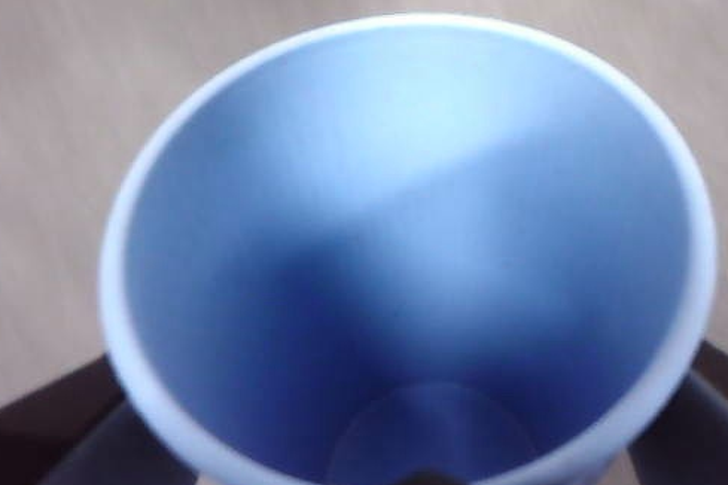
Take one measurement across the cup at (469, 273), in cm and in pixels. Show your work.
Physical size ≈ 7.0 cm
Opposite edges: (100, 273), (713, 273)
Size in the image = 713 − 100 = 613 px
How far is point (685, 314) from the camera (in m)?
0.073
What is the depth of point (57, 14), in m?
0.249
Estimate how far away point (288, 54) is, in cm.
9.9
